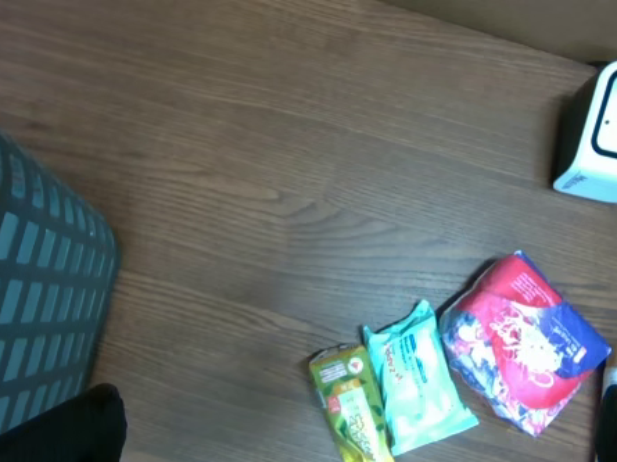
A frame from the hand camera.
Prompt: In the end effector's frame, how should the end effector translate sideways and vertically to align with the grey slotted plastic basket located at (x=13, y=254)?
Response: left by 7.6 inches / down by 1.6 inches

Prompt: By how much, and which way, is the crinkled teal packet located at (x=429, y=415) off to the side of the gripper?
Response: right by 2.9 inches

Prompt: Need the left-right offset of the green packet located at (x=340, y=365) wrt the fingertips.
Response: left by 0.5 inches

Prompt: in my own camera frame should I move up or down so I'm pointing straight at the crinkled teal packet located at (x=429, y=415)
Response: down

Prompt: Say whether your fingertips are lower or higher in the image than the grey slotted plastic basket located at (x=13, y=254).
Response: lower

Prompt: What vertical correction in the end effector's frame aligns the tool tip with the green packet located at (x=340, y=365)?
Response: down by 8.1 inches

